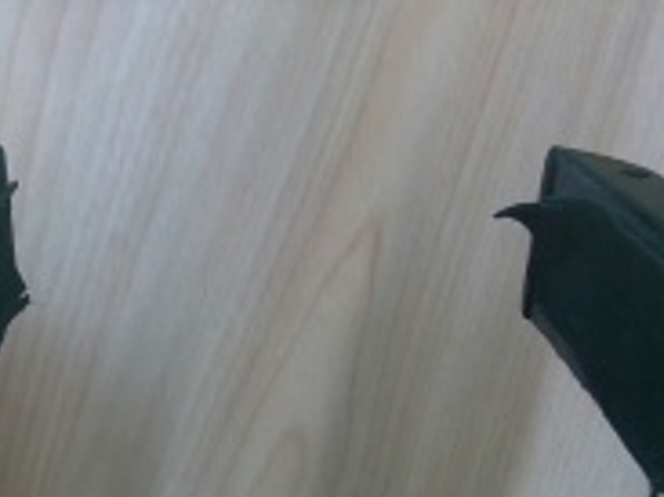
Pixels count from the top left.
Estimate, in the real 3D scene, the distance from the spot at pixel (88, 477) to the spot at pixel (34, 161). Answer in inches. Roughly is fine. Approx. 3 inches.
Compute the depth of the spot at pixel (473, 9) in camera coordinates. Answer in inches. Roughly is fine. Approx. 7 inches.
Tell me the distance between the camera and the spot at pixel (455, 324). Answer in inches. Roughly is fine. Approx. 7 inches.
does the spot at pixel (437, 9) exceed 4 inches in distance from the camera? Yes.
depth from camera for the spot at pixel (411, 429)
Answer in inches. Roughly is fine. Approx. 7 inches.
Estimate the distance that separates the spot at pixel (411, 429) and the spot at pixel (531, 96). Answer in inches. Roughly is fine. Approx. 3 inches.
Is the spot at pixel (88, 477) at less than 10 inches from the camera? Yes.
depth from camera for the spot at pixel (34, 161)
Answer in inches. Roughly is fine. Approx. 7 inches.
